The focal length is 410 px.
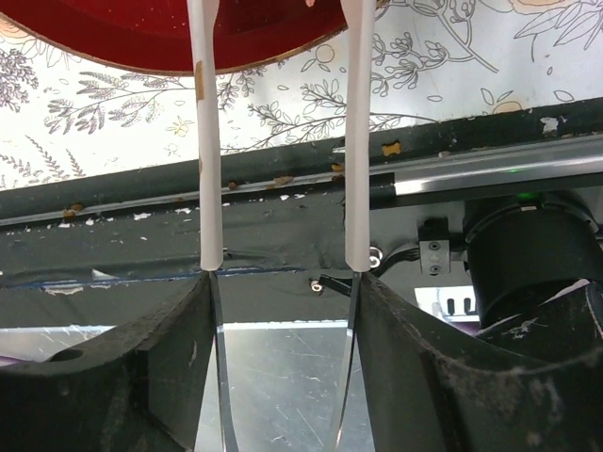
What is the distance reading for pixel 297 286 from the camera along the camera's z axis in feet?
0.989

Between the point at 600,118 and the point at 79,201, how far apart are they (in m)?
0.333

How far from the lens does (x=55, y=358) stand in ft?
0.239

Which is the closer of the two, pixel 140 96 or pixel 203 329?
pixel 203 329

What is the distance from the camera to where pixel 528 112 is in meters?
0.206

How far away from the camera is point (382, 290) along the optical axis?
12.0 cm

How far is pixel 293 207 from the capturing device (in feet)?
0.858

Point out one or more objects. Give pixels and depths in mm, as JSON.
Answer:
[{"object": "black base rail", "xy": [120, 235], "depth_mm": 306}]

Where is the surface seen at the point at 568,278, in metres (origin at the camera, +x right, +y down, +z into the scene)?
(0.113, 0.022, 0.174)

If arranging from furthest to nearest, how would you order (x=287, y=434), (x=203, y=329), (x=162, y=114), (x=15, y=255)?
(x=287, y=434) > (x=15, y=255) > (x=162, y=114) > (x=203, y=329)

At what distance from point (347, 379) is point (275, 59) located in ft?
0.932

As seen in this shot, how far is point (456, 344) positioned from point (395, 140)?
0.174 m

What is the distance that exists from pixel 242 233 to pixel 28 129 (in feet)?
0.506

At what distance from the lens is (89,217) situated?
0.304m

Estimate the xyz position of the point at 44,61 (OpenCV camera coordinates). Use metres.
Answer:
(-0.146, -0.093, 0.225)

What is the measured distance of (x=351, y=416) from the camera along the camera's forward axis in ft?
1.356

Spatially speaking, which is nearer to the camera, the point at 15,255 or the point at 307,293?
the point at 307,293

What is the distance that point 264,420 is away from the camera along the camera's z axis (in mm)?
457
